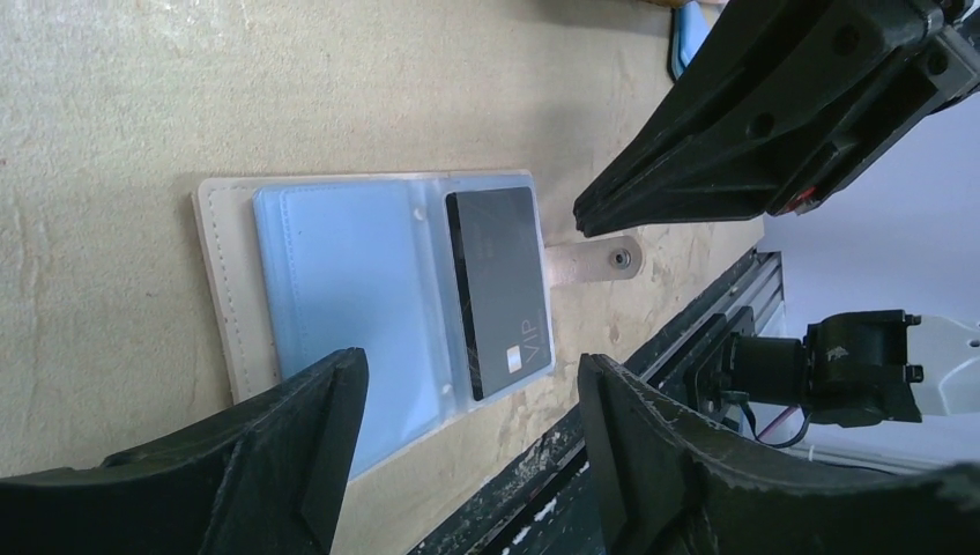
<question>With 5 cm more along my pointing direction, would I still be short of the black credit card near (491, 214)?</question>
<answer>yes</answer>
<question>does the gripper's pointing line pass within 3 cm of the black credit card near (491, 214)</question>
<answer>yes</answer>
